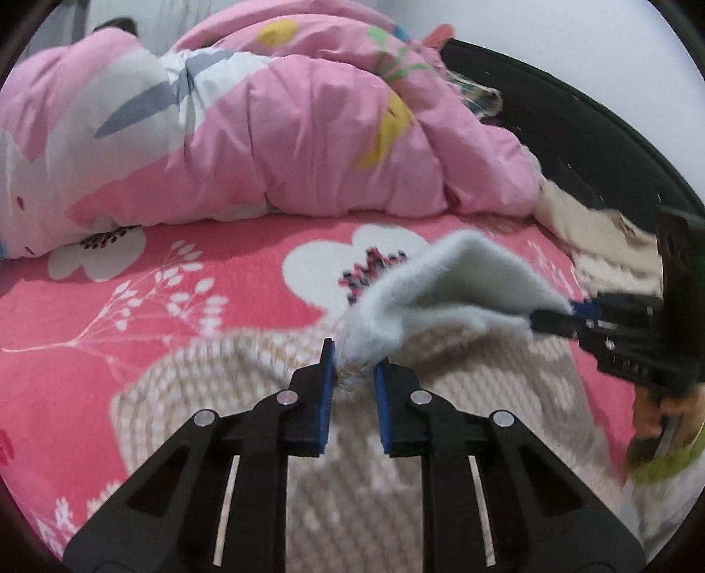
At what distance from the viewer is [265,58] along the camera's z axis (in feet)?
0.74

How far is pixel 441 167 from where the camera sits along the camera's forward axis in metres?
0.36

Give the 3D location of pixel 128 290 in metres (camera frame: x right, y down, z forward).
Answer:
(-0.243, 0.010, 0.216)

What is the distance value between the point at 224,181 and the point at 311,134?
10.4cm

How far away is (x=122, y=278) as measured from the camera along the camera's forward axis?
0.730ft

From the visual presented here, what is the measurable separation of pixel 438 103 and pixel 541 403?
0.39 meters

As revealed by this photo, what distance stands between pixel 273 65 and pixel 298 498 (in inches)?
15.46

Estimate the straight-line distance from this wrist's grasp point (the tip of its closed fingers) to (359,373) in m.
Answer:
0.03

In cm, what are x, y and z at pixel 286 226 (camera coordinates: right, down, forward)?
(-8.5, -6.9, 32.7)

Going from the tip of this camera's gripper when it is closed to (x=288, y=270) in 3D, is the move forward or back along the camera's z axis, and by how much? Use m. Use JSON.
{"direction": "forward", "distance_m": 0.148}

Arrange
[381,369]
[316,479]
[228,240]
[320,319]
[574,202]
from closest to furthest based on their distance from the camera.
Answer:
[381,369] → [316,479] → [320,319] → [228,240] → [574,202]

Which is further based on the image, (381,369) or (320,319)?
(320,319)

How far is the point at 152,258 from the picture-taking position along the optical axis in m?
0.25

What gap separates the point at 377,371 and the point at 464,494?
0.06 meters

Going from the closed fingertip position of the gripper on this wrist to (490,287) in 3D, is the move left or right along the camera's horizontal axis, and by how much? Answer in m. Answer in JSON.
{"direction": "right", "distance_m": 0.077}

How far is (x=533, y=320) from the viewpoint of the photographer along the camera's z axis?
0.15m

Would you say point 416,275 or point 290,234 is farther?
point 290,234

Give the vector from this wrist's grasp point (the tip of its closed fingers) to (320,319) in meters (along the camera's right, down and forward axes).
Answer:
(-0.031, 0.001, 0.116)

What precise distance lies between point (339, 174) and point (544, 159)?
0.83m

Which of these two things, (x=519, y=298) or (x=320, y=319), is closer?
(x=519, y=298)

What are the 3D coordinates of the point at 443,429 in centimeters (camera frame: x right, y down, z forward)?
(2.4, 4.0, 6.2)

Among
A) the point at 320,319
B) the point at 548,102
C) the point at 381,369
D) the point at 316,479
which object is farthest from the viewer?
the point at 548,102

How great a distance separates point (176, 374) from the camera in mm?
145

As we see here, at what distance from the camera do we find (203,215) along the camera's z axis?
0.909ft

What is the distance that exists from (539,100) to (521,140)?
186mm

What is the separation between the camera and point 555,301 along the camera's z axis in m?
0.14

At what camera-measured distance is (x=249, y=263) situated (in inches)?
10.90
